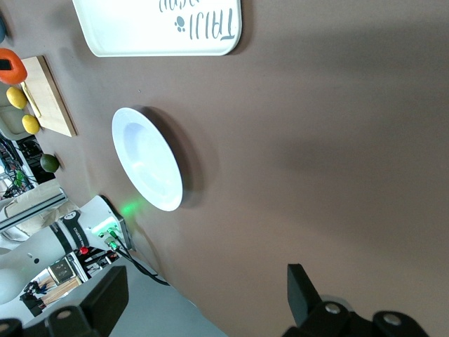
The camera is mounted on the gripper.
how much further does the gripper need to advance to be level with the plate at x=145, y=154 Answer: Along the gripper's pointing direction, the plate at x=145, y=154 lies ahead of the fingertips by 0.416 meters.
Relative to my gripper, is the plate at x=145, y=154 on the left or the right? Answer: To grasp the plate at x=145, y=154, the jaws have to slide left.
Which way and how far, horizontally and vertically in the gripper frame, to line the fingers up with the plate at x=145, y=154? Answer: The sideways and vertical offset from the gripper's axis to the plate at x=145, y=154 is 0.155 meters to the left and 0.043 meters up.
